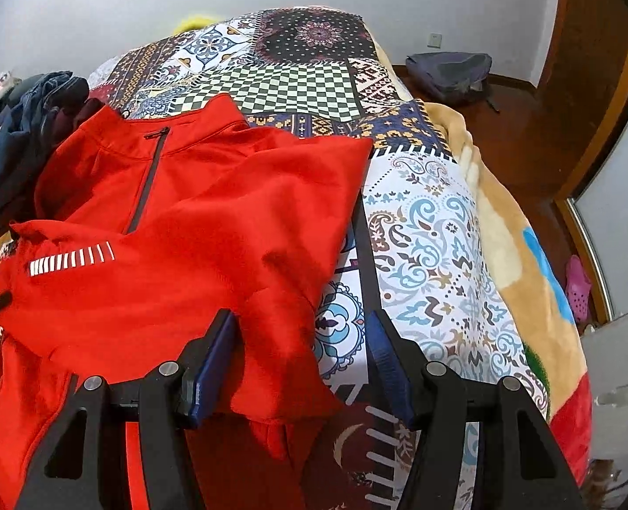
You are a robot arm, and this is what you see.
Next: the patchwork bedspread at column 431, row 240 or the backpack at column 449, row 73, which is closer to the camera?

patchwork bedspread

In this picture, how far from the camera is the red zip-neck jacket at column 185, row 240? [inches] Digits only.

5.9

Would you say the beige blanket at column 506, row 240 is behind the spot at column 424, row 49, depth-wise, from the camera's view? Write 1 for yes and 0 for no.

0

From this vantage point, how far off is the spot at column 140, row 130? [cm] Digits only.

28.0

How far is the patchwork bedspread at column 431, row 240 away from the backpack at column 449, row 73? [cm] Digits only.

126.9

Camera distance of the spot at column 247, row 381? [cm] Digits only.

9.3

